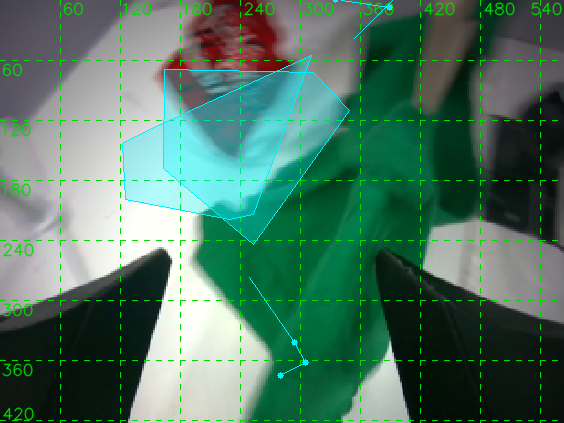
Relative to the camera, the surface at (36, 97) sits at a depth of 56.9 cm.
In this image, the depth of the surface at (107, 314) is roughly 9.8 cm.
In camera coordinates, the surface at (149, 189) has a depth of 50.7 cm.
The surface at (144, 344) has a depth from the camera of 12.2 cm.
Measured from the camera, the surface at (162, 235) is 47.9 cm away.
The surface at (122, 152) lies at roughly 53.1 cm from the camera.
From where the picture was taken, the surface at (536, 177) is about 51.8 cm away.
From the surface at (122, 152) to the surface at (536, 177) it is 63.8 cm.
